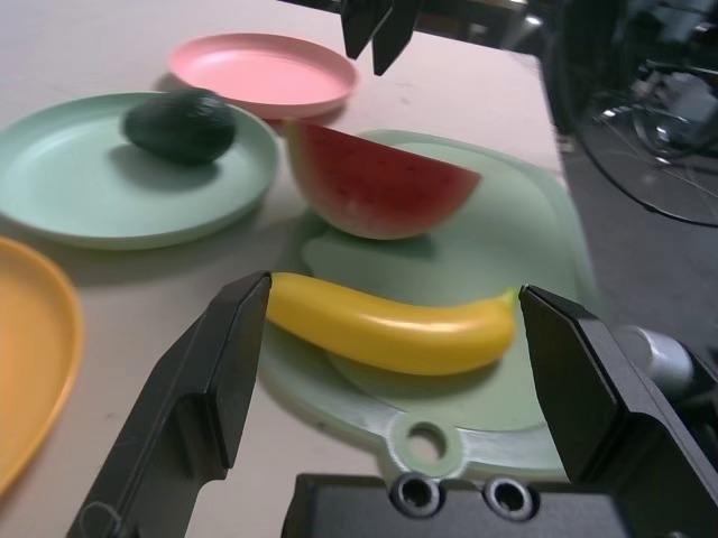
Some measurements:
Question: A sideways reach starts at the banana @ [407, 339] and ends at the avocado @ [183, 126]. Which image direction is that, right or left?
Answer: left

Question: Is the avocado @ [183, 126] lost if only the right half of the frame is kept?
Answer: yes

Question: If the image is revealed gradually from the bottom up, which of the avocado @ [183, 126] or the banana @ [407, 339] appears first?
Answer: the banana

Question: Would you need to subtract from the yellow-orange plate @ [40, 316]'s x-coordinate to reach the centre's x?
Answer: no

